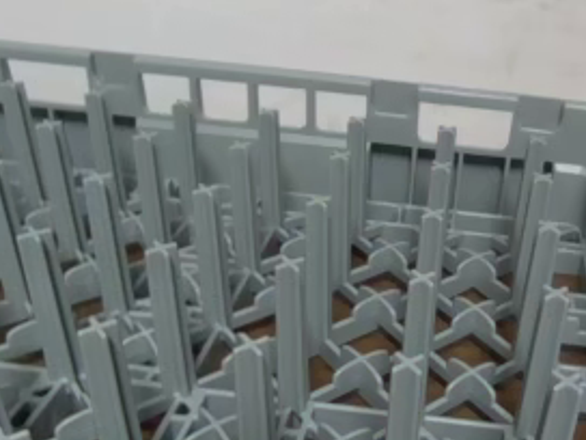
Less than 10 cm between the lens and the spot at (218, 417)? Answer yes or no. no
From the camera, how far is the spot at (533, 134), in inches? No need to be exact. Looking through the camera, the spot at (533, 134) is about 17 in away.
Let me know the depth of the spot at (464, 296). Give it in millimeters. The spot at (464, 296) has a depth from the camera of 408 mm.
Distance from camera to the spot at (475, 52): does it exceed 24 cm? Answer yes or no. yes
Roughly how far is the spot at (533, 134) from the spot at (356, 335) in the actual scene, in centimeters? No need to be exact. The straight-line distance between the spot at (533, 134) and the spot at (356, 335) is 18 cm.
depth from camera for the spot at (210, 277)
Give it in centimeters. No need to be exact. Seen from the camera, the spot at (210, 277) lies at a depth of 38 cm.
